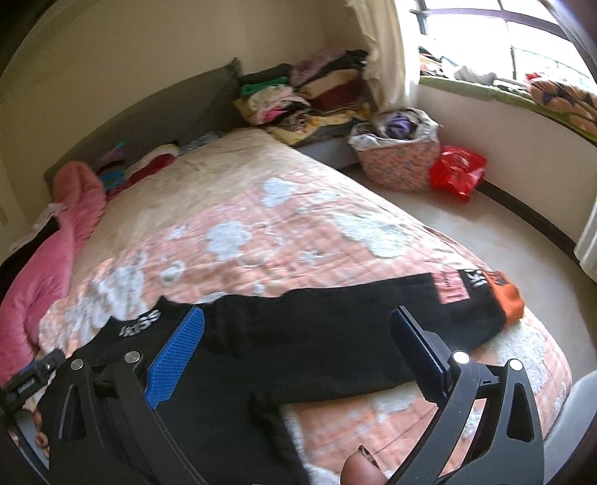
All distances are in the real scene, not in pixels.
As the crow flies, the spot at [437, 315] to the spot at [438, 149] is 1218 millimeters.
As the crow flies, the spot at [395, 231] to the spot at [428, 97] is 1411 millimeters.
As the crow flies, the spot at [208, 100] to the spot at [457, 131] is 1820 millimeters.
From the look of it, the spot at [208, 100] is 1477 millimeters from the camera.
